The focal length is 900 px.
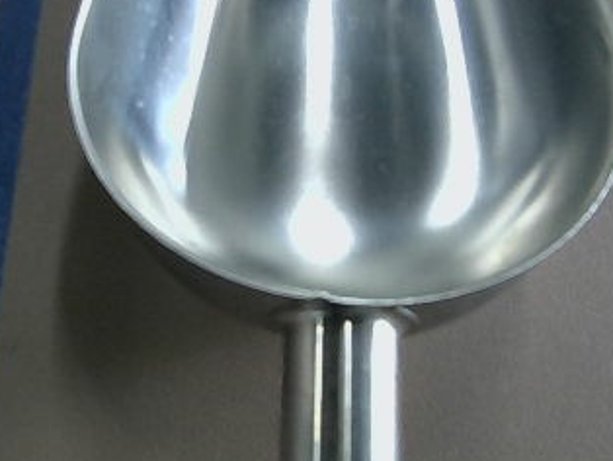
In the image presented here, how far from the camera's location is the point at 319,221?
17.6 centimetres

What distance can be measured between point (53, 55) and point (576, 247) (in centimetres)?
12.3

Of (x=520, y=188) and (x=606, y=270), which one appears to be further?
(x=606, y=270)

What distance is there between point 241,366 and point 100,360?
2.9 cm

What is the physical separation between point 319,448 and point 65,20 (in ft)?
0.41

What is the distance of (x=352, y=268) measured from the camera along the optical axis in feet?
0.56

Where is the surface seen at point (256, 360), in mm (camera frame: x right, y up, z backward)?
(-10, -27, -187)

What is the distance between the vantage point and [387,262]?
0.565ft

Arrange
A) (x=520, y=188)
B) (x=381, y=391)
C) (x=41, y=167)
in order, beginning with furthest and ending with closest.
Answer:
(x=41, y=167)
(x=520, y=188)
(x=381, y=391)

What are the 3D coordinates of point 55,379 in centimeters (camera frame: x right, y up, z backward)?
(-5.2, -3.1, -18.2)

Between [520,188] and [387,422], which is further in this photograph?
[520,188]

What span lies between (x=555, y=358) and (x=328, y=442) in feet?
0.27

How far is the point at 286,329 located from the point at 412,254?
4.0 cm

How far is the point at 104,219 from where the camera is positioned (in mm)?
192

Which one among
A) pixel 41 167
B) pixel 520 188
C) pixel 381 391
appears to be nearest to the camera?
pixel 381 391

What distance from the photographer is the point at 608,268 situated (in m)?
0.20

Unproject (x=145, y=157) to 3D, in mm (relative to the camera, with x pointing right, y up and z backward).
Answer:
(-31, 14, -171)

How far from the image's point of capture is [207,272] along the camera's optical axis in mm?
143

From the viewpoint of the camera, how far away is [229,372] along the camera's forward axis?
18.6cm

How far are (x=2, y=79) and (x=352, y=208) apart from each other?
0.280ft

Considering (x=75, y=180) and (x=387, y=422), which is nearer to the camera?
(x=387, y=422)

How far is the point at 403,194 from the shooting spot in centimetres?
17.9

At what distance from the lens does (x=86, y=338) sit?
185mm
